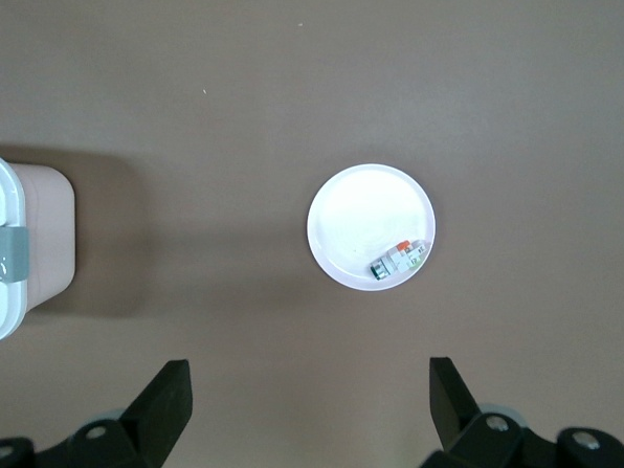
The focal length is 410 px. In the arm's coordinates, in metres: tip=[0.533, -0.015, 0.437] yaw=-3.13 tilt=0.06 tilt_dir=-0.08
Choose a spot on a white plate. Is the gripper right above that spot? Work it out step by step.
White plate: pixel (371, 208)
Where the gripper would land: (344, 225)
Gap right in the image ≈ 0.039 m
Gap up in the image ≈ 0.026 m
Image right, in the arm's axes = (cos(yaw), sin(yaw)) = (cos(-3.13), sin(-3.13)) = (-1.000, -0.012)
Image up, in the arm's axes = (-sin(yaw), cos(yaw)) = (0.012, -1.000)
Move = gap right × image right + gap up × image up = 0.039 × (-1.000, -0.012) + 0.026 × (0.012, -1.000) = (-0.039, -0.026) m
Target = tip + move = (0.533, -0.015) + (-0.039, -0.026) = (0.494, -0.041) m
Length of the move = √((-0.039)² + (-0.026)²) = 0.047 m
Lined up (within 0.02 m)? 0.047 ≥ 0.02, so no
